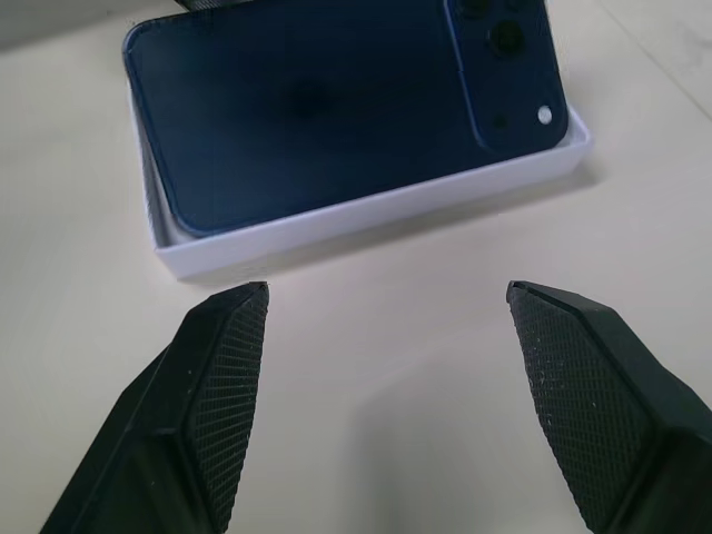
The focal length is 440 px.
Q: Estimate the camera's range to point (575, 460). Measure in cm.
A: 7.3
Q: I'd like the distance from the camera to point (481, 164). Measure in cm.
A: 18.0
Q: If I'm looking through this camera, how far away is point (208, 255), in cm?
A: 16.6
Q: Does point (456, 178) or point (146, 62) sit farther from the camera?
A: point (456, 178)
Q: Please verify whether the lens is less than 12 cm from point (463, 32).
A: no
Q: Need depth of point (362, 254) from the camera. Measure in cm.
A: 17.8
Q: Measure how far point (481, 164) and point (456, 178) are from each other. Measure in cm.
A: 1.2
